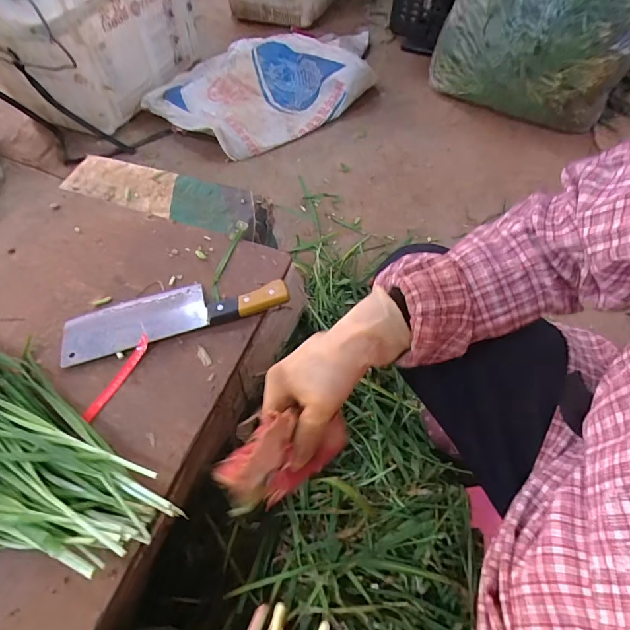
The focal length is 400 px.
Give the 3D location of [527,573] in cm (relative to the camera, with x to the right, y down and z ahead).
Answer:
(15.0, 18.3, 28.1)

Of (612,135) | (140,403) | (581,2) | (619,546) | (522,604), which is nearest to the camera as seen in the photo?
(619,546)

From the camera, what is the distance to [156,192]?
0.615 m

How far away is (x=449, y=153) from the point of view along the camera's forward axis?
3.832ft

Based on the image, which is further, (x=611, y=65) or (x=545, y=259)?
(x=611, y=65)

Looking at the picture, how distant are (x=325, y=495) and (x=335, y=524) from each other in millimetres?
39

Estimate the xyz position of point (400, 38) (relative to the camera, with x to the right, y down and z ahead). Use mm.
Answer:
(314, -1013, 1454)

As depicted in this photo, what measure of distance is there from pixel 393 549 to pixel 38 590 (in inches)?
15.97

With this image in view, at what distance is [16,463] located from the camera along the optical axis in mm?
366

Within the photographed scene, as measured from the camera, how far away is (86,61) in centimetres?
111.0

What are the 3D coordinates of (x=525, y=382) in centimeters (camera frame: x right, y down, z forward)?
(26.7, 8.6, 50.3)

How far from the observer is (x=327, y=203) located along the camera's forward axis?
1108 millimetres

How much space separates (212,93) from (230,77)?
79mm

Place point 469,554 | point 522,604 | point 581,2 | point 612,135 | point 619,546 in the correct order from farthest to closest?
point 612,135 > point 581,2 > point 469,554 > point 522,604 > point 619,546

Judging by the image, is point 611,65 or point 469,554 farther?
point 611,65

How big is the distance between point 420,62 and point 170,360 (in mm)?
1491

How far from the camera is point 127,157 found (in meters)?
1.247

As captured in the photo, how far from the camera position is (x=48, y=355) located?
18.27 inches

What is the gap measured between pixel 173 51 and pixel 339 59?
1.946 ft

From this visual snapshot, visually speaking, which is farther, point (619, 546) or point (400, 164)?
point (400, 164)

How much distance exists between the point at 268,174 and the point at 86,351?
0.868 m

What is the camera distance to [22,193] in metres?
1.195

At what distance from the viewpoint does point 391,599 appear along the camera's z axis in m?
0.520
